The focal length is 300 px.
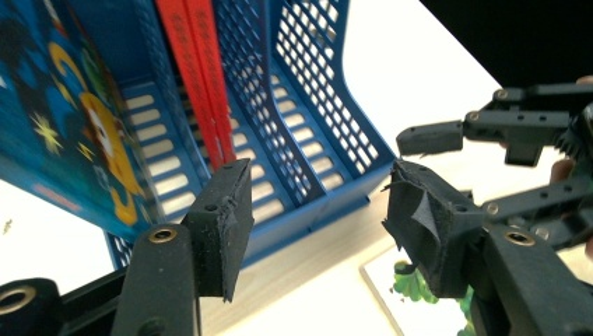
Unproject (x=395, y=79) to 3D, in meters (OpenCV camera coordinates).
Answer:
(0.154, -0.138, 0.472)

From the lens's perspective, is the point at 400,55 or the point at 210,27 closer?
the point at 210,27

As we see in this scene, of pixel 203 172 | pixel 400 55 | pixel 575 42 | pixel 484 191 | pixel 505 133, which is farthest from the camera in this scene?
pixel 575 42

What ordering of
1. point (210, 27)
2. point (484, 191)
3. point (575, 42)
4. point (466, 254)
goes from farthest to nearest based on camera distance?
1. point (575, 42)
2. point (484, 191)
3. point (210, 27)
4. point (466, 254)

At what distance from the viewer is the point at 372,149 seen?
1.075ft

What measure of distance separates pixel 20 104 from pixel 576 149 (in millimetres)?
260

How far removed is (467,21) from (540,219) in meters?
1.386

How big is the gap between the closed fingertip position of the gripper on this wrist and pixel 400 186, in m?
0.028

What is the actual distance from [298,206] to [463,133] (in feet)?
0.611

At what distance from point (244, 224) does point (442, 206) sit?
0.189 ft

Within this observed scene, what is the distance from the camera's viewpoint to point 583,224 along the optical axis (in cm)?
13.5

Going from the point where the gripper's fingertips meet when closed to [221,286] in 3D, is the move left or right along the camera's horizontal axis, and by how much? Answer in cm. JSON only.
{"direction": "left", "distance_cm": 2.9}

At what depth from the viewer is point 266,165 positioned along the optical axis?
358 millimetres

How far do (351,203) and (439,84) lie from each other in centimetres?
27.7

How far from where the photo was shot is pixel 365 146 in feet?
1.058

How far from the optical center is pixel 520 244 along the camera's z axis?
0.213ft

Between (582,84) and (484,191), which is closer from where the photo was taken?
(582,84)

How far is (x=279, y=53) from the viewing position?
42.3 centimetres

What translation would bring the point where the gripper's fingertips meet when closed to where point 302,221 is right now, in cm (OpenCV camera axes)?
(-0.3, 4.2, 16.6)

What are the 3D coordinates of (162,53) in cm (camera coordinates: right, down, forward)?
(-10.0, -8.6, 22.7)

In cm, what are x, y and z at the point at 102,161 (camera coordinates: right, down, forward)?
(-11.8, -0.4, 18.4)

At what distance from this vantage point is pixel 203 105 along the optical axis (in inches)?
7.89

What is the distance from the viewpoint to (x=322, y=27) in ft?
1.040

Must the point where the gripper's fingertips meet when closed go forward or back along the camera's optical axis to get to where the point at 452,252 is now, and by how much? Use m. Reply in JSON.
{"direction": "back", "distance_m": 0.037}

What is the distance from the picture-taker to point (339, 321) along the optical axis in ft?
0.979

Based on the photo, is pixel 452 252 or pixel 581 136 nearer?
pixel 452 252

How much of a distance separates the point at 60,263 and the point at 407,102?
18.15 inches
